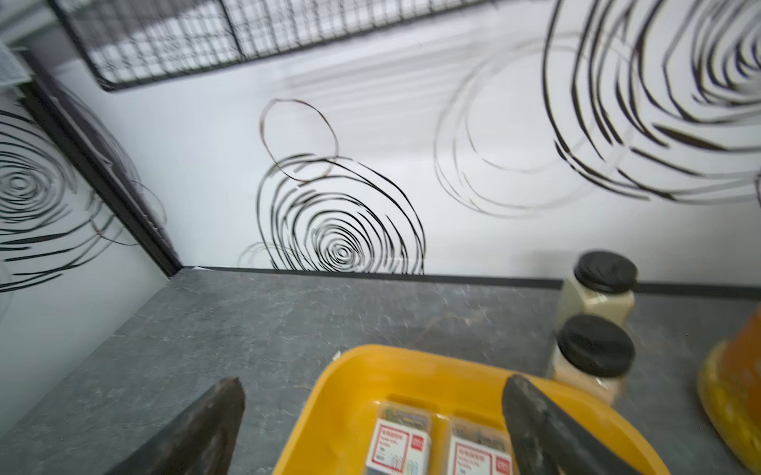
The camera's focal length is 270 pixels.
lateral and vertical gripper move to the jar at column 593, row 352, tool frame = right 153 millimeters, down 62 millimeters
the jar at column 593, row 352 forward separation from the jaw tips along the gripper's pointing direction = 71 millimeters
